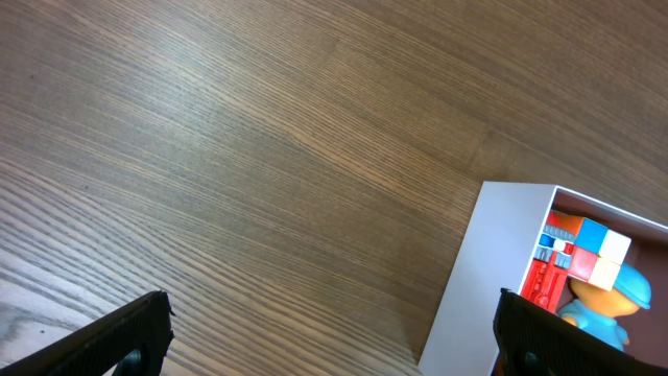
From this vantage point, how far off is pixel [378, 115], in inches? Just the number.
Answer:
12.1
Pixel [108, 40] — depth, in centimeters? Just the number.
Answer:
27.8
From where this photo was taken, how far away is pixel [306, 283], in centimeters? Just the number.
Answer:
30.6
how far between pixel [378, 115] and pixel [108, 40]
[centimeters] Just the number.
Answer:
23.7
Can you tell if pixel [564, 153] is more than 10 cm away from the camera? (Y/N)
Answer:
Y
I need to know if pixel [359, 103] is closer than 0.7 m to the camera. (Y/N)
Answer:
Y
